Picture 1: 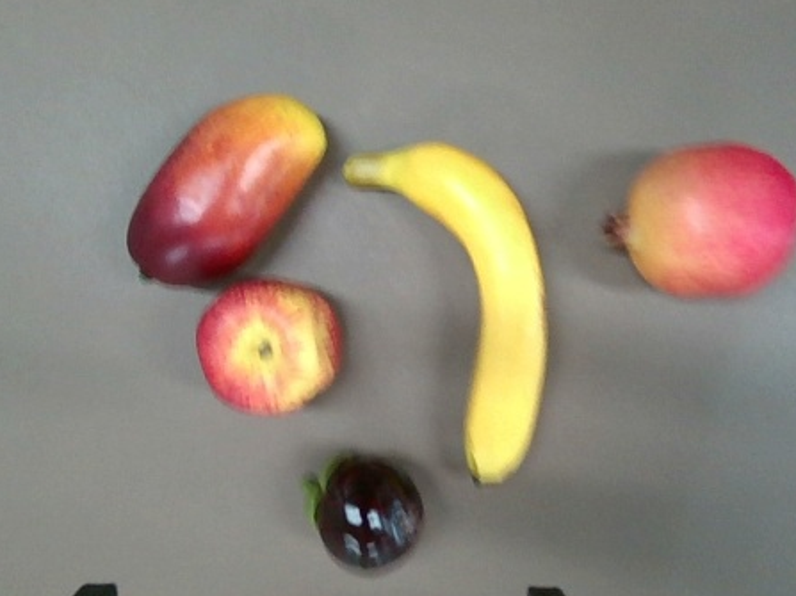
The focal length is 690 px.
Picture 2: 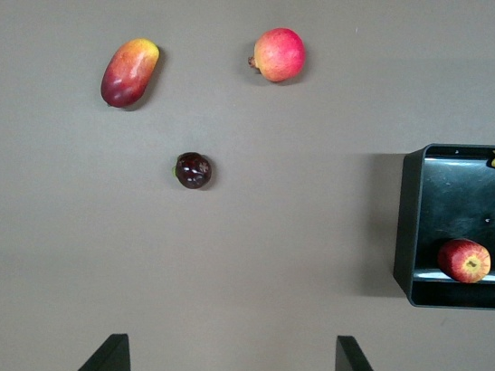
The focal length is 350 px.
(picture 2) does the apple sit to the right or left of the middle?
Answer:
right
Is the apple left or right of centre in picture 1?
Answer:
left
